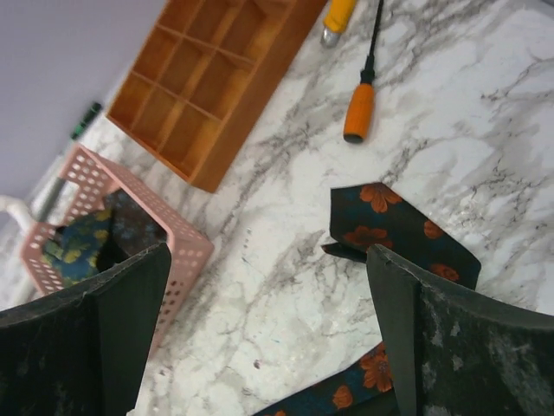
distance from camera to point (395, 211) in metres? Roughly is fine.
about 0.34m
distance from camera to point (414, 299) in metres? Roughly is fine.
about 0.10m
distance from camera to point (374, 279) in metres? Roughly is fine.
about 0.14m
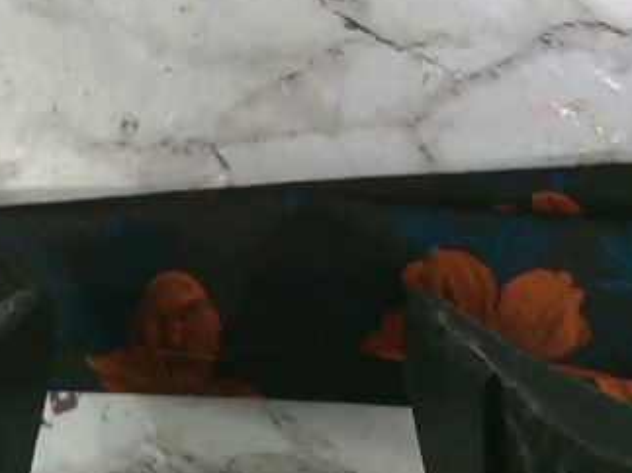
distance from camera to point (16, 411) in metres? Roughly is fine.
about 0.12m
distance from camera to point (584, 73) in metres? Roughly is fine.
about 0.15m
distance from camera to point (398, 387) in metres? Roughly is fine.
about 0.17m
